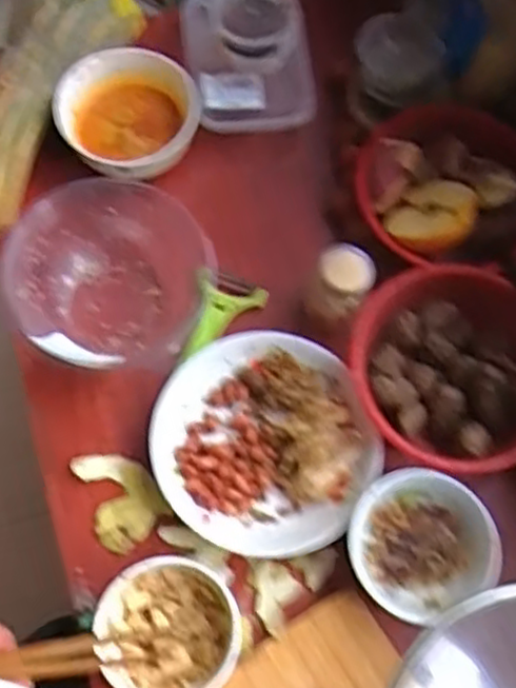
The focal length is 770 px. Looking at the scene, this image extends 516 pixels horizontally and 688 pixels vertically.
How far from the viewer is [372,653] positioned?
608 millimetres

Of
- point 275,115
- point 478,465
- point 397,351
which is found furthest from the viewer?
point 275,115

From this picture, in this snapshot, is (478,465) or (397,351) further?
(397,351)

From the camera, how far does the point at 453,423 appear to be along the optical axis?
2.196 ft

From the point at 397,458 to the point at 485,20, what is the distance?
0.433m

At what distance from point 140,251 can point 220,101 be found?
0.177 metres

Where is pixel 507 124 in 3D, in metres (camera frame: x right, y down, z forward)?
(0.241, -0.212, 0.750)

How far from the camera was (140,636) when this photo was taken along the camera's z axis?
23.88 inches

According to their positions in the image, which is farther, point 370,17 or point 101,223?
point 370,17

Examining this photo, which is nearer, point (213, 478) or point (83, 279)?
point (213, 478)

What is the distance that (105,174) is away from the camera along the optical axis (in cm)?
73.6

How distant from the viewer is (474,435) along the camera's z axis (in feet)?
2.165

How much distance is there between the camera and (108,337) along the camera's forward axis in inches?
28.13

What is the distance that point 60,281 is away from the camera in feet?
2.308

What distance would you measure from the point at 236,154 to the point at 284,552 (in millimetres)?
397

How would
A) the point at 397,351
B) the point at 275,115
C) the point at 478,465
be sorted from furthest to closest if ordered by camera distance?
1. the point at 275,115
2. the point at 397,351
3. the point at 478,465

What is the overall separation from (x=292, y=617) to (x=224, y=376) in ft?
0.689

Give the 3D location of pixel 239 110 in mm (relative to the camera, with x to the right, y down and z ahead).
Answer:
(-18, -233, 774)

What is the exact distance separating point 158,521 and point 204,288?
20.8cm

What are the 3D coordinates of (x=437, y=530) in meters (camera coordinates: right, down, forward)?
(0.147, 0.153, 0.634)

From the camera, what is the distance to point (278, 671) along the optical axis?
1.993ft

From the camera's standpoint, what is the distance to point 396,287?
683 millimetres

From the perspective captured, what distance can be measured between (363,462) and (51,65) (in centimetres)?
47.2
